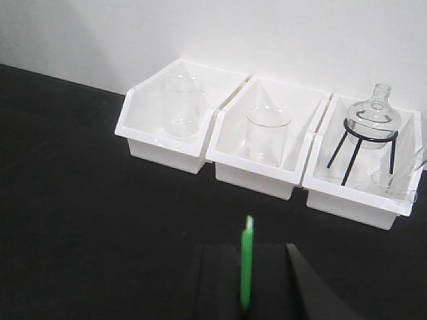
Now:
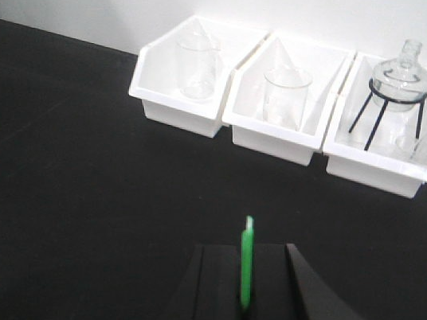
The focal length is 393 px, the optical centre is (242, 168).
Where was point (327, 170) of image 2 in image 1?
[307, 204]
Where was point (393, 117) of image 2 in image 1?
[367, 154]
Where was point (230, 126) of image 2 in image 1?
[213, 163]
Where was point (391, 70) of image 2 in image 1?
[363, 111]
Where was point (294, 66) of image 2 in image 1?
[274, 106]
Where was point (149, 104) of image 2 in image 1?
[134, 143]
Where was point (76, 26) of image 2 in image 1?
[64, 68]
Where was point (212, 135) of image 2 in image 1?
[195, 172]
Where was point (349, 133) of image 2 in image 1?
[327, 169]
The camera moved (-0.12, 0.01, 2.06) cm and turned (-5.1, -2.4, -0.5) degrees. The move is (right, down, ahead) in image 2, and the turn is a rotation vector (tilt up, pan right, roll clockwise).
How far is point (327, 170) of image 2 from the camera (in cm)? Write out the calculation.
Match in image 1: (307, 204)
Lens distortion: small
Corrected for the turn = (307, 204) rotated by (5.1, 2.4, 0.5) degrees = (324, 170)
Parallax in x = 324 − 327 = -3 px, too small to triangulate
Depth by eye ≈ 60.1 cm
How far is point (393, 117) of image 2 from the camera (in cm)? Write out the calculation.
Match in image 1: (367, 154)
Lens distortion: small
Corrected for the turn = (367, 154) rotated by (5.1, 2.4, 0.5) degrees = (387, 119)
Parallax in x = 387 − 393 = -6 px, too small to triangulate
Depth by eye ≈ 62.2 cm
